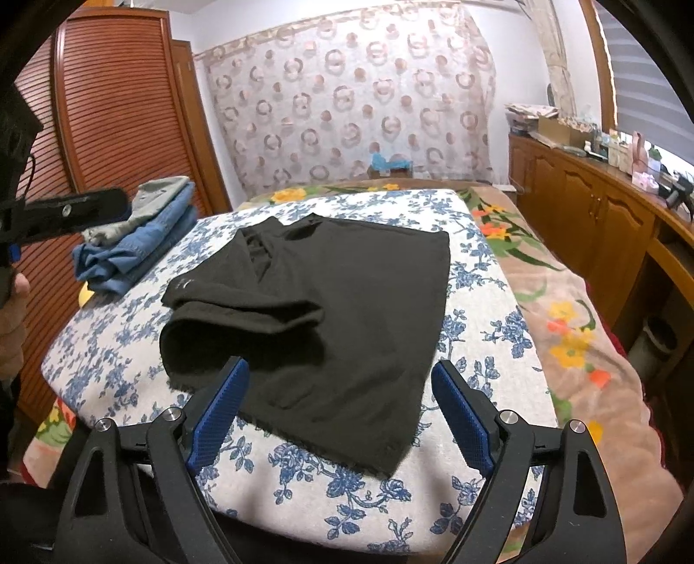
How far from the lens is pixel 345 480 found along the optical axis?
12.0 cm

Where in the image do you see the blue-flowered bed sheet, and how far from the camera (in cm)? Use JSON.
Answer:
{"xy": [486, 330], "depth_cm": 18.3}

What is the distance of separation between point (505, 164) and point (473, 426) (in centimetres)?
232.6

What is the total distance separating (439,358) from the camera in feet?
0.570

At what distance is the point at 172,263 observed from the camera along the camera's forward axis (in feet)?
1.259

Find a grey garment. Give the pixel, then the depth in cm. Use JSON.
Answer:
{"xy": [157, 195], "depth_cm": 44.0}

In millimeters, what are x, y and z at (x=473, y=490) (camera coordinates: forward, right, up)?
(98, 71, -108)

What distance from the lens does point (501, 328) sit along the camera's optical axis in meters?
0.180

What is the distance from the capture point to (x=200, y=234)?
0.461 meters

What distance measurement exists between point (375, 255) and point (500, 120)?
2.129 meters

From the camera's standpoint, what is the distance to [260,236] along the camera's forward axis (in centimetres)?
34.8

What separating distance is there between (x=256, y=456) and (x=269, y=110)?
2.315 meters

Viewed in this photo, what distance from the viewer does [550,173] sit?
111.5 cm

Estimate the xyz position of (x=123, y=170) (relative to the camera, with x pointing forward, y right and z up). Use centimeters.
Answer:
(75.7, -89.9, 48.6)

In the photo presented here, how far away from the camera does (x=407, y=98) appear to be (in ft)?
5.189

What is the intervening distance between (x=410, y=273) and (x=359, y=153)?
1.987 meters

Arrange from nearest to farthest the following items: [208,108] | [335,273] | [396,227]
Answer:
[335,273], [396,227], [208,108]

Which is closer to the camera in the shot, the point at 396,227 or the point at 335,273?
the point at 335,273

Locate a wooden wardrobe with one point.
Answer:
(113, 130)

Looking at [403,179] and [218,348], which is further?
[403,179]
